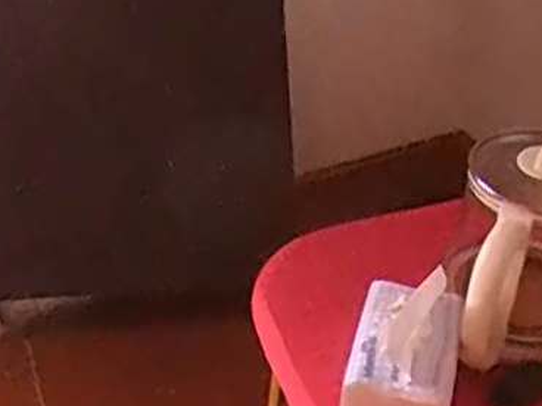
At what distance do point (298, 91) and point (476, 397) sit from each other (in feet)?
2.48

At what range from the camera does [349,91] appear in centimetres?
148.8

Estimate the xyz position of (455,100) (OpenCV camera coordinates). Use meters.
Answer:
(0.316, -0.175, 1.536)

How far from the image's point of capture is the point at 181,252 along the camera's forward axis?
5.069ft

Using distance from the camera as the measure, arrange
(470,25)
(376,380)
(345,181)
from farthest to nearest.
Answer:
(345,181)
(470,25)
(376,380)

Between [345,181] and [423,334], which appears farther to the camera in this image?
[345,181]

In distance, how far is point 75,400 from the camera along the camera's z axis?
164.6 centimetres

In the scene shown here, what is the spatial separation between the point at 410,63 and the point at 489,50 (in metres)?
0.13

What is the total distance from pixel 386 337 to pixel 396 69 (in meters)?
0.83

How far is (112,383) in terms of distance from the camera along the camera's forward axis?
5.480 ft

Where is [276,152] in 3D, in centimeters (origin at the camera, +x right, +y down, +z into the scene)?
(0.9, -8.5, 149.1)

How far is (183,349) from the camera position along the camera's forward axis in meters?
1.67

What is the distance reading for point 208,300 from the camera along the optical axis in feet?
5.27

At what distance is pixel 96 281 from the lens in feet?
5.01

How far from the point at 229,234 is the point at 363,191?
249 millimetres

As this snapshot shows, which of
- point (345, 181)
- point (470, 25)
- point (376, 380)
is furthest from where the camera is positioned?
point (345, 181)

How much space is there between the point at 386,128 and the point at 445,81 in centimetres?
12.5

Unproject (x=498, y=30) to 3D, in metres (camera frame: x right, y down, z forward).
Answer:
(0.362, -0.275, 1.429)

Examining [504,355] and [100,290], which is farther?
[100,290]

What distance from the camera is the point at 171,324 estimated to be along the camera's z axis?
1625 millimetres

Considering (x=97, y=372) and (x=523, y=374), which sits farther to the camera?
(x=97, y=372)

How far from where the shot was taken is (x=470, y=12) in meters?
1.41

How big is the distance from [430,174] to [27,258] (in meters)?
0.71
